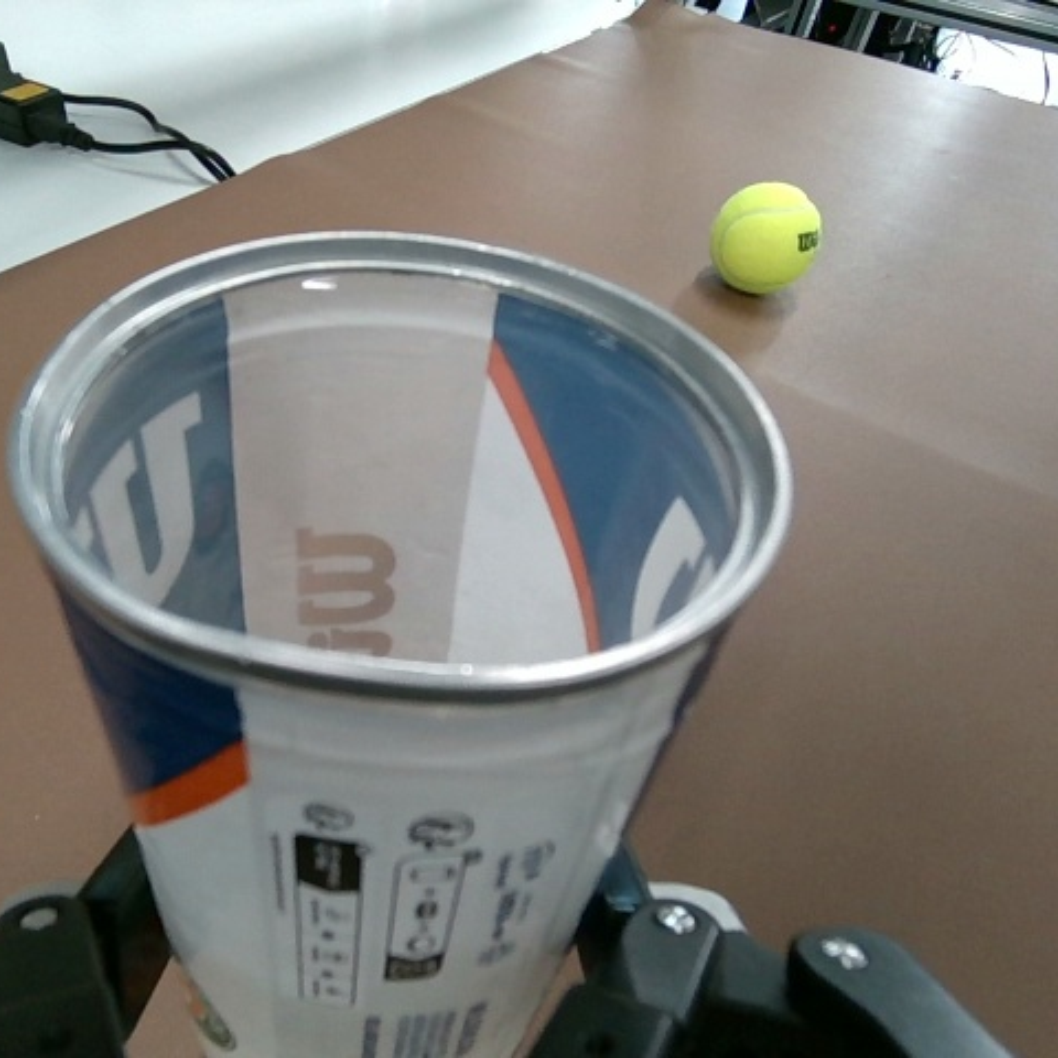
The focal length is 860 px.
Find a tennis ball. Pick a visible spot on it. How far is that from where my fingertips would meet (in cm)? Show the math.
Where the fingertips would meet: pixel (380, 861), depth ~ 16.4 cm
Tennis ball: pixel (768, 221), depth ~ 52.4 cm
Ahead = object depth - fingertip depth = 52.4 - 16.4 = 36.0 cm
Right of the fingertips ~ 21.6 cm
Down from the fingertips ~ -25.8 cm
Distance = sqrt(ahead**2 + right**2 + down**2) = sqrt(36.0**2 + 21.6**2 + (-25.8)**2) = 49.3 cm
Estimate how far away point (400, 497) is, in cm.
15.1
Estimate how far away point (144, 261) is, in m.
0.51
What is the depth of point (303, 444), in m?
0.14
